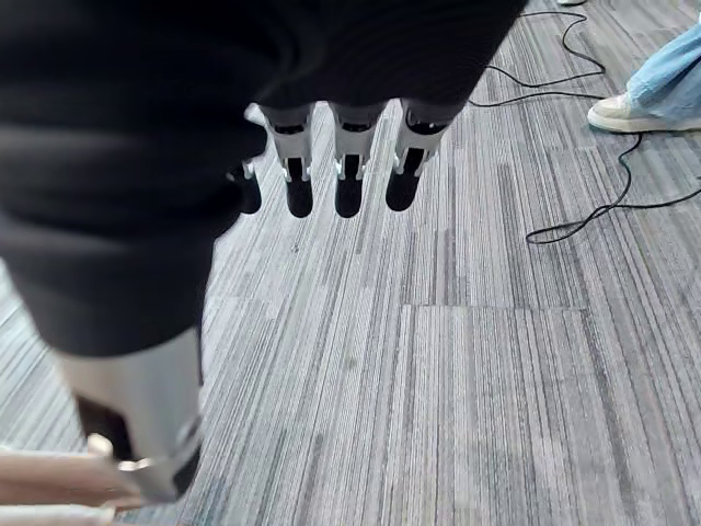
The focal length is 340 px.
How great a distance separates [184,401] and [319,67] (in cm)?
7.9

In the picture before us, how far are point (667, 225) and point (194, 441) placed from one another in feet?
3.017

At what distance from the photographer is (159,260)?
0.207 ft

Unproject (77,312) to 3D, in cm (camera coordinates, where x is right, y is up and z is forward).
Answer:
(-4.8, -0.5, 6.2)

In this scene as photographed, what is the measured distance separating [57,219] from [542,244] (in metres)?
0.799

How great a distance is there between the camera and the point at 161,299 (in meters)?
0.068

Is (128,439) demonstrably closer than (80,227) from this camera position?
No

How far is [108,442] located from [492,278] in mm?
699

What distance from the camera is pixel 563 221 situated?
0.732m

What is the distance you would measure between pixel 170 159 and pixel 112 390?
49mm

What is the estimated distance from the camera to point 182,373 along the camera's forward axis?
0.255 ft

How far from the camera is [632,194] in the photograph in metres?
0.742

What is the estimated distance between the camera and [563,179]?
31.66 inches

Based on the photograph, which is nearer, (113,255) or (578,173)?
(113,255)

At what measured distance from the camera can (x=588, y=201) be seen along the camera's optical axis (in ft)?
2.471

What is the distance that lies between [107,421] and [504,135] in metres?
1.088

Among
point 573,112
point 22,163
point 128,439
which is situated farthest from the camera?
point 573,112

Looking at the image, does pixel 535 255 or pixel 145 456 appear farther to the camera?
pixel 535 255

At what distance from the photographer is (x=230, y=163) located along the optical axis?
0.065m

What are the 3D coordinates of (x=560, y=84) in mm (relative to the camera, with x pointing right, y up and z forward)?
(674, 613, 1065)

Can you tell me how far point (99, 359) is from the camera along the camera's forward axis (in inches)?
2.65

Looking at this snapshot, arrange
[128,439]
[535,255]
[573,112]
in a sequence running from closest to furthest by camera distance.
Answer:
[128,439]
[535,255]
[573,112]

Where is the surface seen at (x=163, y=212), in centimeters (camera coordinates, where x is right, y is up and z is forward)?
(-3.1, 1.2, 6.0)
